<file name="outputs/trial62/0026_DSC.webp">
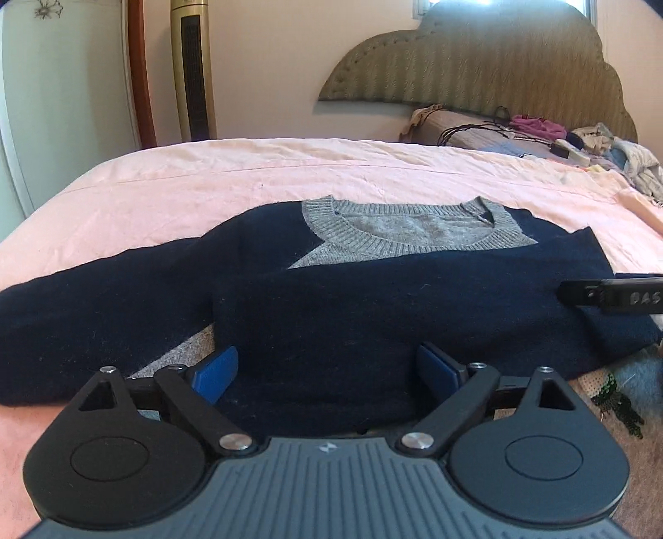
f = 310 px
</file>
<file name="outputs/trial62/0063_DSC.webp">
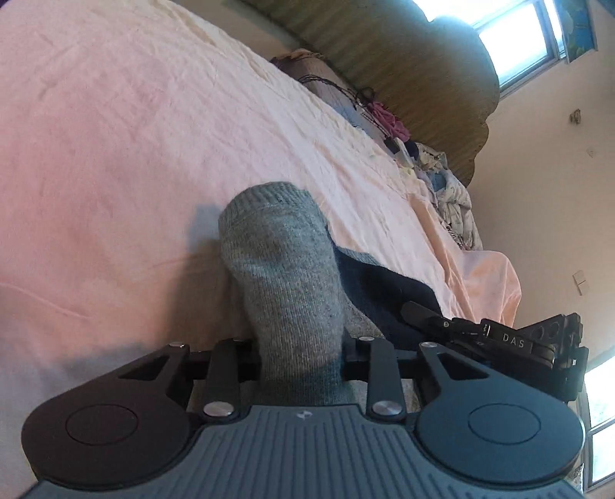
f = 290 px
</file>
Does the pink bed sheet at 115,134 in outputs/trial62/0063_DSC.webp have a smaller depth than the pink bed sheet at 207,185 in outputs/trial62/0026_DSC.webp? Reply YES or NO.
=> YES
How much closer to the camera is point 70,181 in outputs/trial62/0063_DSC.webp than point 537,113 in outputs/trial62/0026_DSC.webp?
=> 93.9 cm
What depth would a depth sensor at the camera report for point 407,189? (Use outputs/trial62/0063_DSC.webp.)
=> 63.0 cm
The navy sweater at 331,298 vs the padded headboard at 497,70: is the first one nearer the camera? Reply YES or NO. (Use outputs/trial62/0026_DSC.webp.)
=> YES
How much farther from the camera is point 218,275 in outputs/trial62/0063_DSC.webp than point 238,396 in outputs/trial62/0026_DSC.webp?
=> 5.0 cm
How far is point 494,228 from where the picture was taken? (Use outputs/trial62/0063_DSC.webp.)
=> 178.3 cm
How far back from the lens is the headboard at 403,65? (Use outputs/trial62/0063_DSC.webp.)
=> 112.0 cm
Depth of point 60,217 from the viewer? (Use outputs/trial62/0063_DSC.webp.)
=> 10.6 cm
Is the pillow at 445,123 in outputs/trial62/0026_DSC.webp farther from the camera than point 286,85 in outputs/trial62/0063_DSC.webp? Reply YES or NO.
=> YES
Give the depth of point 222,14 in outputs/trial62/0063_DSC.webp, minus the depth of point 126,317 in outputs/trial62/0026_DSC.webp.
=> 67.8 cm
